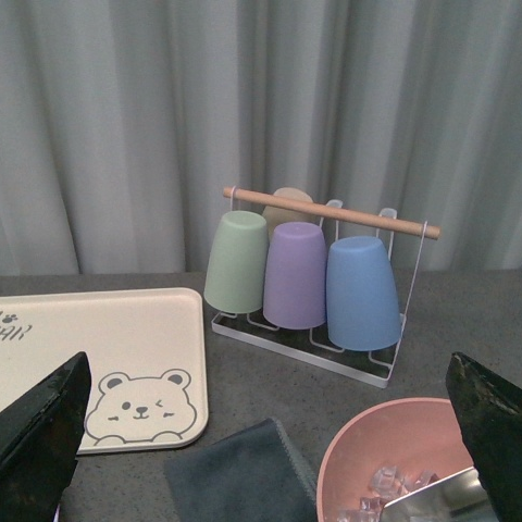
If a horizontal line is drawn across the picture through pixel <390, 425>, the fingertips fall above it.
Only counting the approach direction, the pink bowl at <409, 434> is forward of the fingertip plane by 16.3 cm.
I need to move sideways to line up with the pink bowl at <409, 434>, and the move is 14.4 cm right.
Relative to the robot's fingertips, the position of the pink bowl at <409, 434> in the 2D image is lower.
